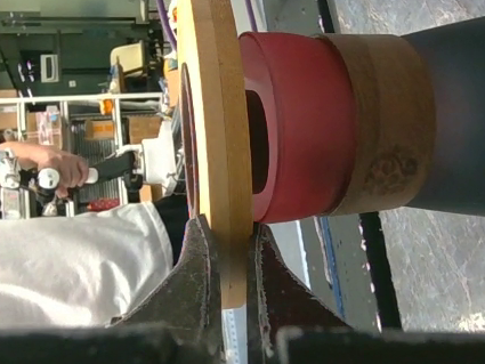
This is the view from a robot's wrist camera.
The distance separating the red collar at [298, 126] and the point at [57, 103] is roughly four hundred fourteen centimetres.
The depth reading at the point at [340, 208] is eighteen centimetres.
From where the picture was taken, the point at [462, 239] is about twenty-seven centimetres away.
